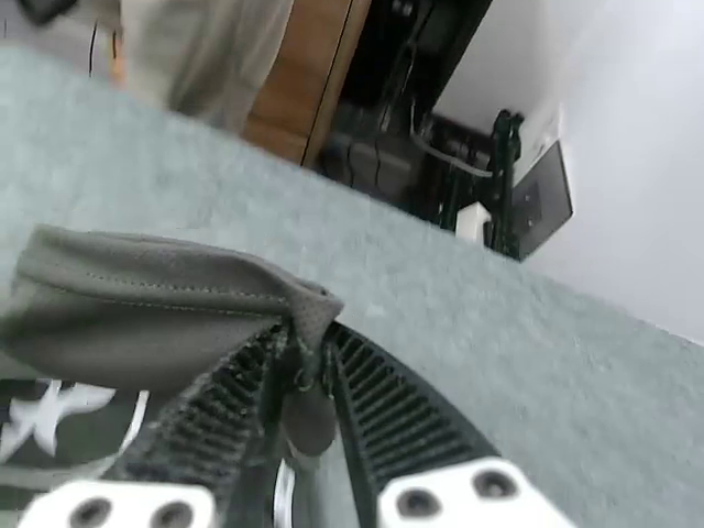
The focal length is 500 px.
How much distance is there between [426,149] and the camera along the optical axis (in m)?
1.507

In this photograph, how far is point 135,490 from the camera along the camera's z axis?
7.5 cm

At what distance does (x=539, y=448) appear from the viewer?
32.1 centimetres

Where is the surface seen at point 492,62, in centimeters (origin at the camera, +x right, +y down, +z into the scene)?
(37.9, -50.2, 129.8)

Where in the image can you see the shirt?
(142, 297)

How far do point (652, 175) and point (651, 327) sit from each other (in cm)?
33.5

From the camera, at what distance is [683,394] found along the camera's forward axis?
369 millimetres

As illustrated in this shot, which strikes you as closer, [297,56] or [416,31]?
[297,56]

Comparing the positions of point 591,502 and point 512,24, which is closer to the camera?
point 591,502

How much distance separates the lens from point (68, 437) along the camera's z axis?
24.8cm

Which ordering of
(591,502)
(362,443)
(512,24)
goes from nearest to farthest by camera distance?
(362,443), (591,502), (512,24)

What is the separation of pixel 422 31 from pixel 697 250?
99.9cm

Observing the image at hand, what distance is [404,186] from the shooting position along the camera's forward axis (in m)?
1.443

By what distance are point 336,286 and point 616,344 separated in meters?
0.220

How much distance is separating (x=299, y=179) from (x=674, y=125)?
1.699 ft

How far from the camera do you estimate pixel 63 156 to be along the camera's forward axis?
15.11 inches

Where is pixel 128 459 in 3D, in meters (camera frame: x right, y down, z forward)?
(-0.035, 0.033, 0.082)

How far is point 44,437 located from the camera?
24.6 centimetres
